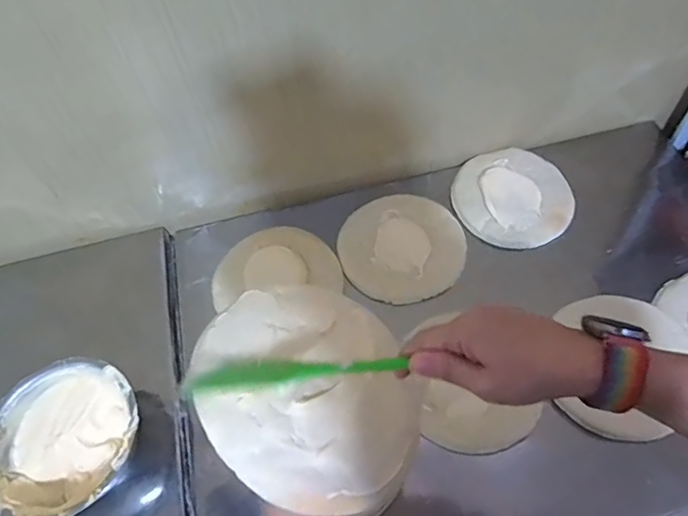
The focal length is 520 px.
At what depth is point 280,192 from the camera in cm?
90.4

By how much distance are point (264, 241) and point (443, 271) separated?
28.9cm

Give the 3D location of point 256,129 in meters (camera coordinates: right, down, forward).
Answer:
(-0.132, -0.195, 0.789)

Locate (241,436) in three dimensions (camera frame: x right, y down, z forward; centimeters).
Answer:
(-7.0, 12.2, 35.6)

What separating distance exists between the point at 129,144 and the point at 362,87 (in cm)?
35.2

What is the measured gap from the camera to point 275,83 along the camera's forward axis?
73.6cm

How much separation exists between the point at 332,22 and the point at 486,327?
0.488 m

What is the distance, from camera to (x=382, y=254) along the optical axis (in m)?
0.825

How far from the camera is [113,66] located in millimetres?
661

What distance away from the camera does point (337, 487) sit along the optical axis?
36.7 cm

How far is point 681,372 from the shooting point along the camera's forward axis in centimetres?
31.1

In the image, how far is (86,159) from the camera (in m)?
0.773

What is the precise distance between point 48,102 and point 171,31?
0.197m

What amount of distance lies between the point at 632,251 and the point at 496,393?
0.616 meters

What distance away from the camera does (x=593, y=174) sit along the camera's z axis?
2.913 feet

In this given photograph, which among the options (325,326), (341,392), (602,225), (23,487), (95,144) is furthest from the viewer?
(602,225)

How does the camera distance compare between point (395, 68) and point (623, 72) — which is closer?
point (395, 68)

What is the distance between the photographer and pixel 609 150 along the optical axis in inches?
36.24

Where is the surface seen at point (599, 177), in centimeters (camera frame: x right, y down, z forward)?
(44.6, -13.9, 89.3)

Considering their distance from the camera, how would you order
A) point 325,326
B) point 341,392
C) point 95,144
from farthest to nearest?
point 95,144
point 325,326
point 341,392

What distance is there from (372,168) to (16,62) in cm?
53.1

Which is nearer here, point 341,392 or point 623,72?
point 341,392

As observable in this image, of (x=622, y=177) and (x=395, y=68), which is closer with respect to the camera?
(x=395, y=68)
